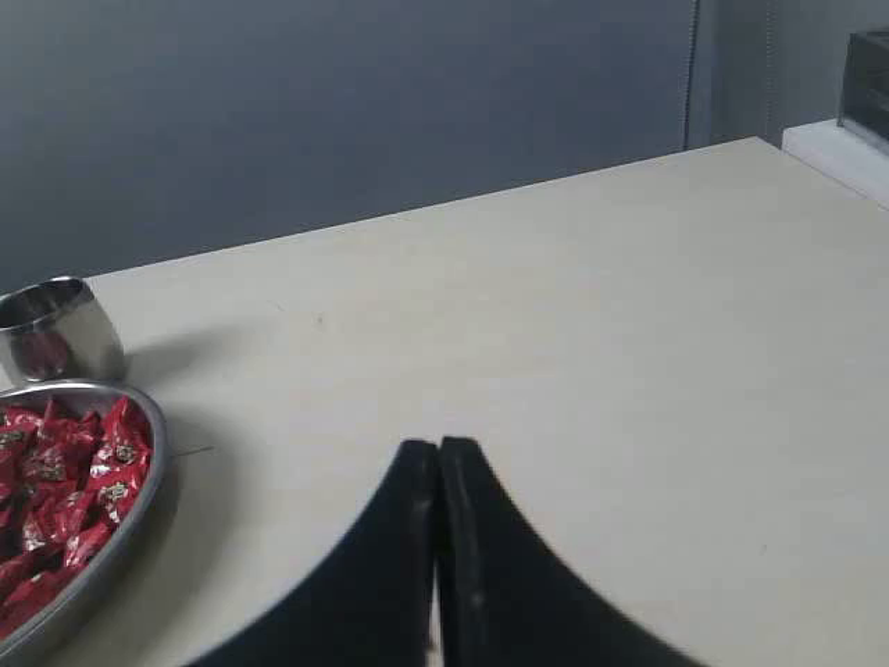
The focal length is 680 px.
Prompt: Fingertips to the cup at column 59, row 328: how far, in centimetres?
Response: 42.4

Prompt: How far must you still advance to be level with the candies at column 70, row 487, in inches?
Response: 9.6

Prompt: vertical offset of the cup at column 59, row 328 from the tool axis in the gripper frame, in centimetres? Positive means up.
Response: -10.4

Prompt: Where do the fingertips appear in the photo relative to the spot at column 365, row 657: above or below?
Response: above

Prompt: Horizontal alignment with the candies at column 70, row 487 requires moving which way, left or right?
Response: left

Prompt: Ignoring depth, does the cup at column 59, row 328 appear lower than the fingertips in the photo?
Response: no

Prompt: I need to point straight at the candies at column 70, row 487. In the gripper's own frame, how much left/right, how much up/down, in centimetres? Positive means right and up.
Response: -21.6, -17.1

